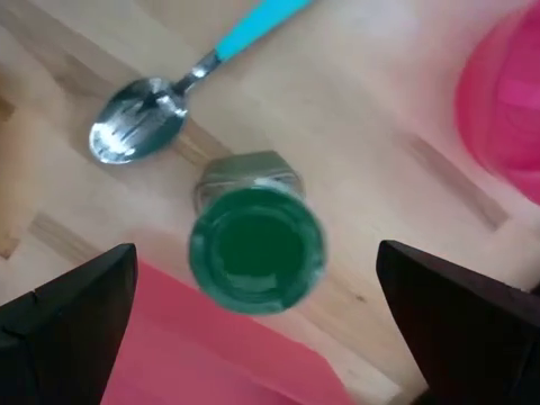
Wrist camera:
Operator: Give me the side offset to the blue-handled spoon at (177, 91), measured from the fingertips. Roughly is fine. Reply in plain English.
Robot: 4 cm to the left, more or less.
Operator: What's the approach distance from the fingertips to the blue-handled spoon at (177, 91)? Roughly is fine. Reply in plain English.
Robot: Approximately 12 cm.
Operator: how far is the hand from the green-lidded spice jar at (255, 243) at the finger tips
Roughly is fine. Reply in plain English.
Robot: I'd put it at 1 cm.
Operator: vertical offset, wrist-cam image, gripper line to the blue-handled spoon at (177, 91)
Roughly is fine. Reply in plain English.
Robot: Roughly 4 cm up.
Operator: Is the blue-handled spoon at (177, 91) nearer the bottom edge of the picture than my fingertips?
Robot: No.
